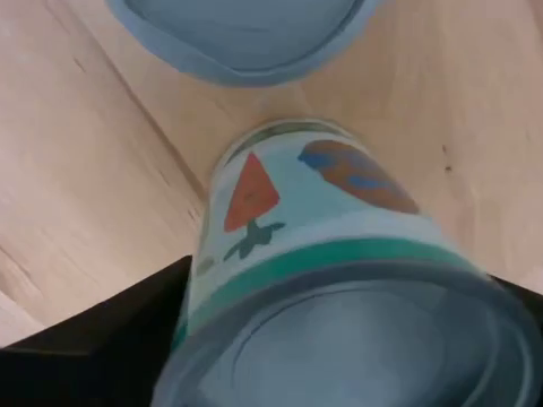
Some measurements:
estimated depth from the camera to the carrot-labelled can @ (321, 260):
6 centimetres
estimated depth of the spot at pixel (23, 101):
12 centimetres
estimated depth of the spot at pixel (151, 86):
12 centimetres
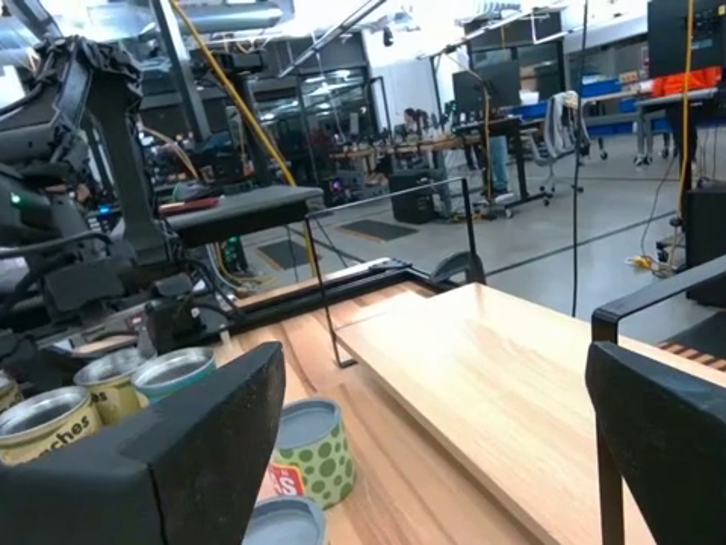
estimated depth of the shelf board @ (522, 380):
39 centimetres
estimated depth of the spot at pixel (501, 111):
430 centimetres
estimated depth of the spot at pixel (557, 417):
33 centimetres
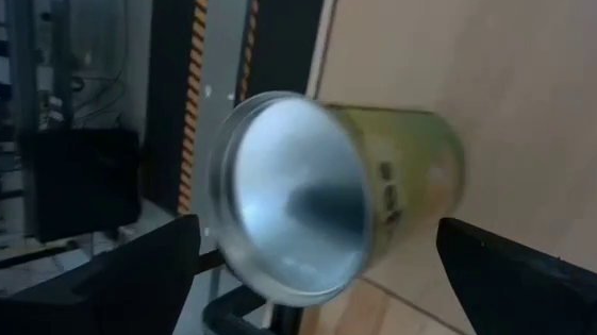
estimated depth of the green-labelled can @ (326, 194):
9 centimetres
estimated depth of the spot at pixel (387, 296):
21 centimetres
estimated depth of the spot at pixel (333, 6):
20 centimetres
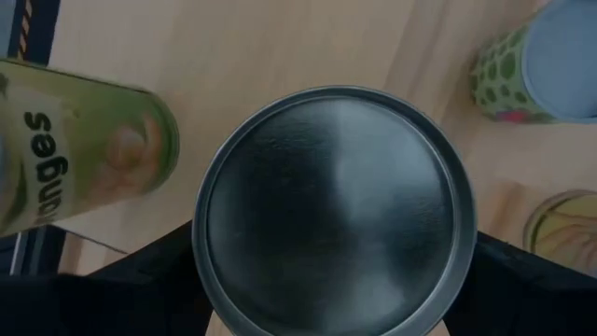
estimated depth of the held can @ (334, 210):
7 centimetres
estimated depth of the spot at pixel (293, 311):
6 centimetres
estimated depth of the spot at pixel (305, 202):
7 centimetres
